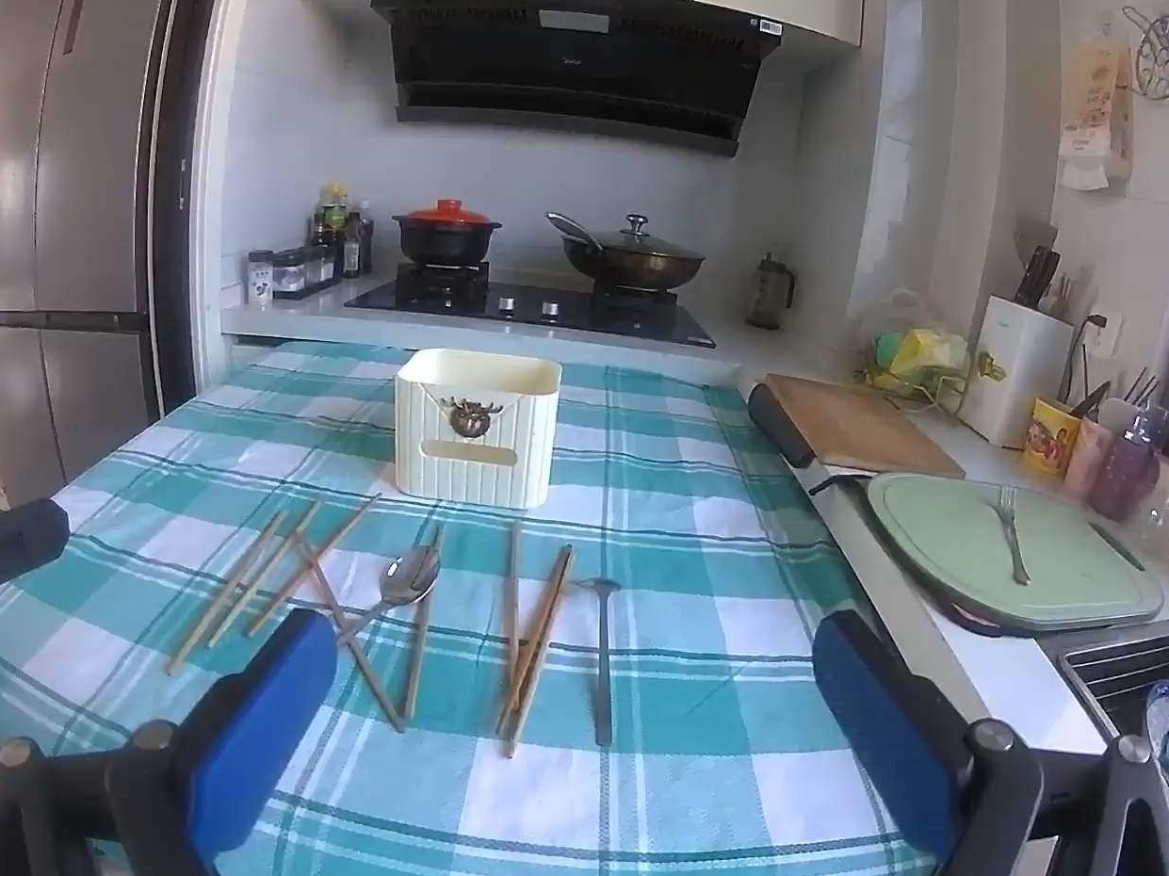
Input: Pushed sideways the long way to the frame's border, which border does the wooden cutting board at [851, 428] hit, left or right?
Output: Left.
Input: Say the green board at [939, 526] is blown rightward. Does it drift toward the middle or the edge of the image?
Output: The edge.
